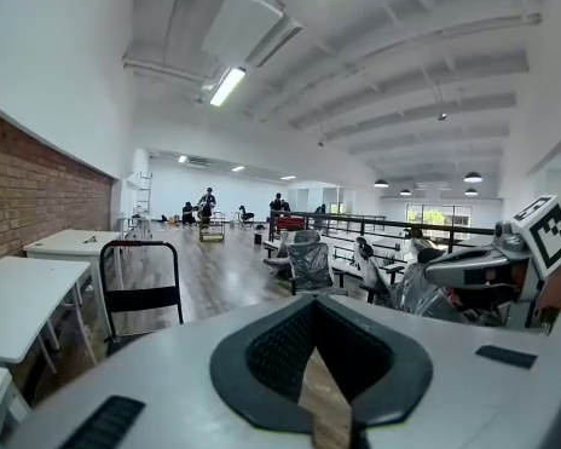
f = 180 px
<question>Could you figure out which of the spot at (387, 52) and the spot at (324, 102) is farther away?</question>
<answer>the spot at (324, 102)</answer>
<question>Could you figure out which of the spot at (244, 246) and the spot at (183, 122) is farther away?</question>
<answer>the spot at (244, 246)</answer>
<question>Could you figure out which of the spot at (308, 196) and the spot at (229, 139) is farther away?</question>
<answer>the spot at (308, 196)</answer>
